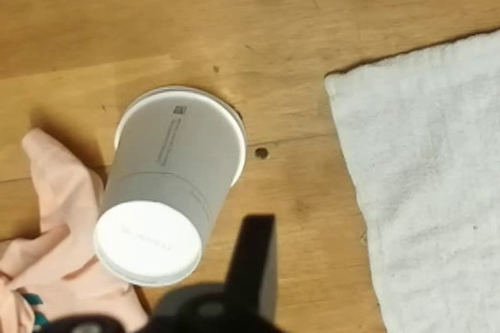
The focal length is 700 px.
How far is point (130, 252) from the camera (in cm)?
40.0
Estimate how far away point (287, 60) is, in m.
0.465
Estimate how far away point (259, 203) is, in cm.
52.0
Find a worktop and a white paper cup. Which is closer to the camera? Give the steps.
Worktop: pixel (284, 33), depth ~ 45.6 cm
White paper cup: pixel (169, 178), depth ~ 39.7 cm
Comparison: 39.7 < 45.6
Closer to the camera: white paper cup
